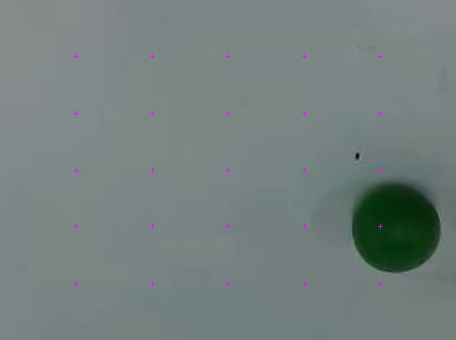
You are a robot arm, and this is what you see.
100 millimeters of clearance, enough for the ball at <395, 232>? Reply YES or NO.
YES

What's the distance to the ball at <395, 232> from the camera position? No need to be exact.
487 millimeters

